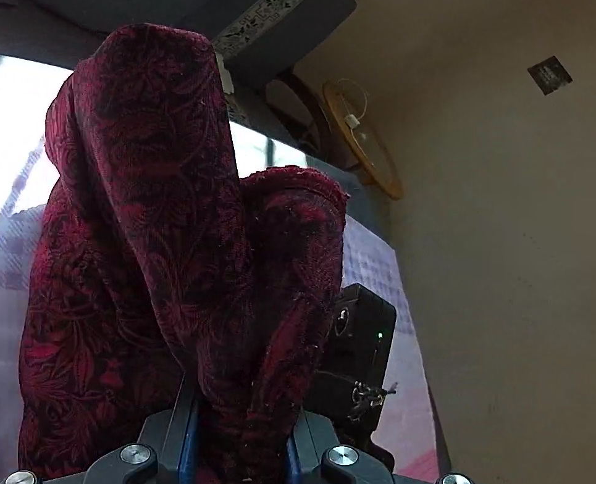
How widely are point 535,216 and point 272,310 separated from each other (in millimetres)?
1736

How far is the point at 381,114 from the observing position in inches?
76.54

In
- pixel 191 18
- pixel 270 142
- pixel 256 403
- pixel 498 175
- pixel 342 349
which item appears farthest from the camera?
pixel 498 175

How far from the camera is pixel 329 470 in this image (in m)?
0.07

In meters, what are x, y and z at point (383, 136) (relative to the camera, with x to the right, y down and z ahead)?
(0.465, -0.562, 1.936)

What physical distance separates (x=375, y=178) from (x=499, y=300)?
2.551 ft

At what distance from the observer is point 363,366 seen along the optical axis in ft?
0.66

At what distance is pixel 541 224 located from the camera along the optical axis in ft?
4.68

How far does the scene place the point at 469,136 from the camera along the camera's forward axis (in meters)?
1.67

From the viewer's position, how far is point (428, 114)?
5.889 feet

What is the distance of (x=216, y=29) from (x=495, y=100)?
1.33m

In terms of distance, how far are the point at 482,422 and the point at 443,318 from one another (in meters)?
0.52

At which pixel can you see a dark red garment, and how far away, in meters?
[148,249], 0.085 meters

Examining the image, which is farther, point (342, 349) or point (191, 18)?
point (191, 18)

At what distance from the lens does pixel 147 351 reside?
0.11 metres

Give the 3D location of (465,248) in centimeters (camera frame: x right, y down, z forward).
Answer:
(77.5, 1.4, 162.9)

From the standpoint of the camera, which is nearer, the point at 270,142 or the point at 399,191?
the point at 270,142

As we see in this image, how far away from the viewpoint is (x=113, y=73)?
77 millimetres
